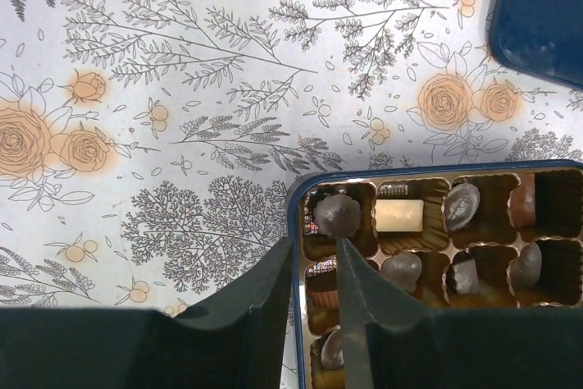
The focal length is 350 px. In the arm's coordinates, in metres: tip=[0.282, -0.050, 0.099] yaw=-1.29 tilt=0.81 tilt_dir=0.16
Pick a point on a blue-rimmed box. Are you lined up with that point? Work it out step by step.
Blue-rimmed box: at (565, 231)
Going straight down, the gripper lands at: (304, 228)
Gap right in the picture ≈ 0.162 m
Gap up in the picture ≈ -0.004 m
Picture right, in the arm's axes = (cos(yaw), sin(yaw)) = (cos(-1.29), sin(-1.29)) = (0.277, -0.961)
Picture up, in the arm's axes = (-sin(yaw), cos(yaw)) = (0.961, 0.277)
Move = gap right × picture right + gap up × picture up = 0.162 × (0.277, -0.961) + (-0.004) × (0.961, 0.277) = (0.041, -0.157) m
Goal = tip + move = (0.282, -0.050) + (0.041, -0.157) = (0.323, -0.207) m
Length of the move = √(0.041² + (-0.157)²) = 0.162 m
Lined up (within 0.02 m)? 0.162 ≥ 0.02, so no
